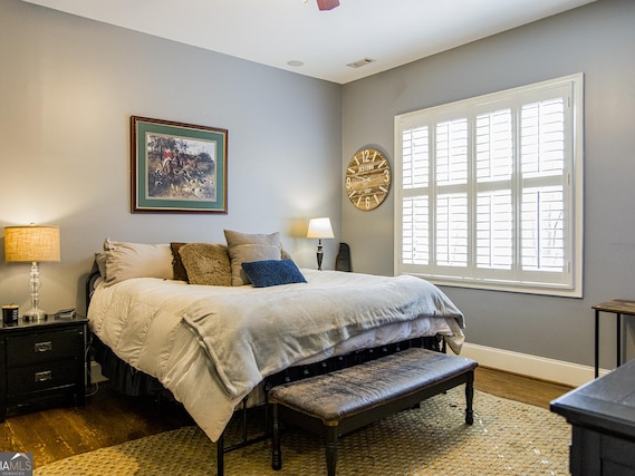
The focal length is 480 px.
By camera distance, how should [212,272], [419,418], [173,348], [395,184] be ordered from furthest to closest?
[395,184], [212,272], [419,418], [173,348]

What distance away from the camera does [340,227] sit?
18.3ft

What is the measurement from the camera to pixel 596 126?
11.5 ft

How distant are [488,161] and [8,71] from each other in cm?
377

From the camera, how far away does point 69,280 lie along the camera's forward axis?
3683 mm

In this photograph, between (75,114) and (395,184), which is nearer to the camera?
(75,114)

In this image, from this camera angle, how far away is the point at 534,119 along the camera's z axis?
3.82 metres

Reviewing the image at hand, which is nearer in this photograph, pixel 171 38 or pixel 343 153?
pixel 171 38

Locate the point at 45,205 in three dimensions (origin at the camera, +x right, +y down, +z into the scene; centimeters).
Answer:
(-202, -24, 357)

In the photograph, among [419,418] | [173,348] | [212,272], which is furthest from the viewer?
[212,272]

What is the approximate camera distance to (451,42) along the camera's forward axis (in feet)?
14.0

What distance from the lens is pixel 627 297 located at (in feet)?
11.1

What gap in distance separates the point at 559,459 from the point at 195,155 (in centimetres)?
354

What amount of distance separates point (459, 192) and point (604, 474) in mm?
3700

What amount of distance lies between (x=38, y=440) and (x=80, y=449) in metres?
0.32

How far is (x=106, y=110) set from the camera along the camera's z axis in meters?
3.87

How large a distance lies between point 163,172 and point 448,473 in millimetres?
3176

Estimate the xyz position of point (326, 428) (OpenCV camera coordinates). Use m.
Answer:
(0.04, 0.82, 2.08)

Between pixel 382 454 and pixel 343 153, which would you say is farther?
pixel 343 153

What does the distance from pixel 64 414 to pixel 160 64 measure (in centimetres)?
284

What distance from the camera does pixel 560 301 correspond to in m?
3.72

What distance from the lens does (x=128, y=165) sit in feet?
13.1

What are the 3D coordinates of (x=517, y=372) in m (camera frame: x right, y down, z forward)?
(1.64, 1.11, 3.95)
